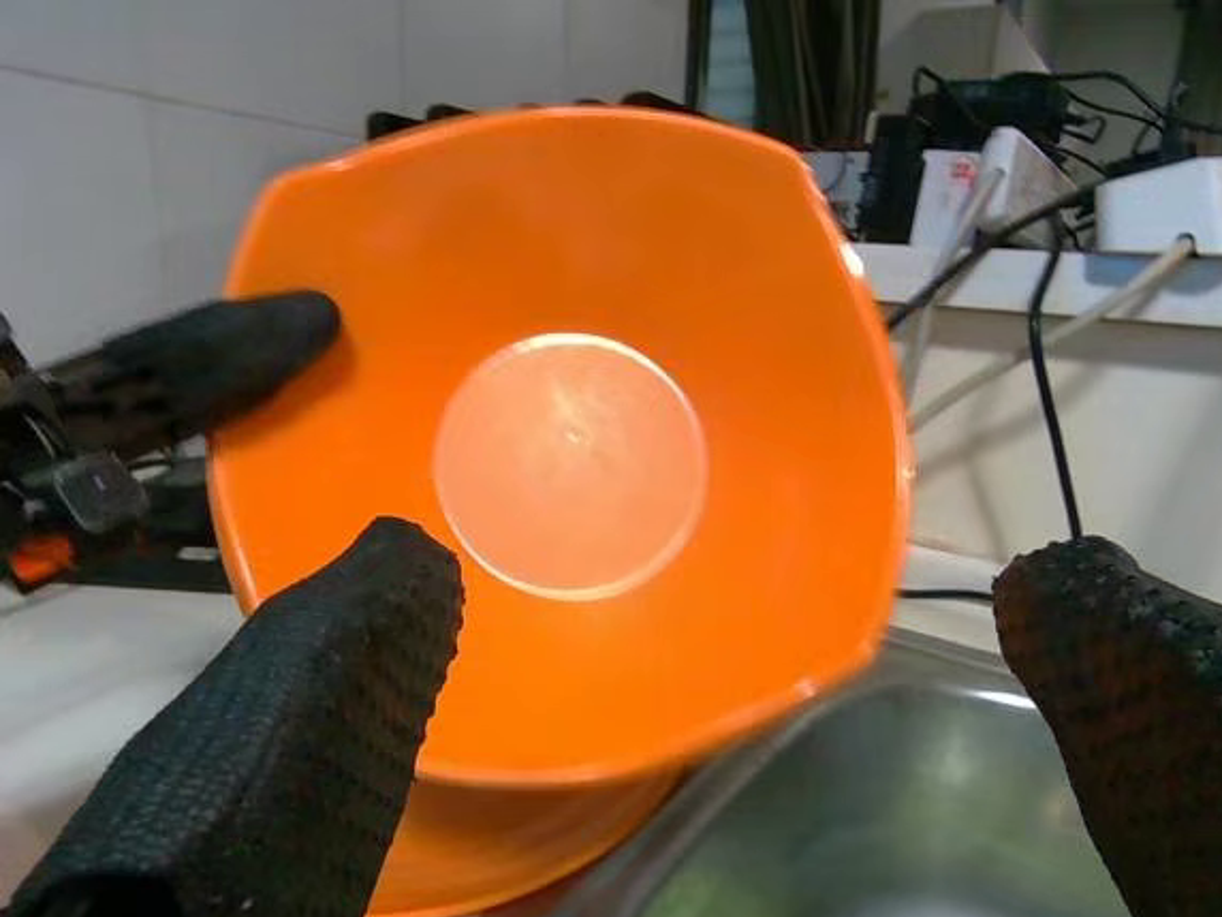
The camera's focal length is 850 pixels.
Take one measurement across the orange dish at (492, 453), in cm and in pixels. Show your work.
Physical size ≈ 17.6 cm
Edge pixels: (213, 489), (898, 403)
Size in the image = √((898 - 213)² + (489 - 403)²) = 690 px
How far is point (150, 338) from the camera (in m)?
0.207
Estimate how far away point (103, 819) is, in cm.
5.5
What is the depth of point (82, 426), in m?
0.195
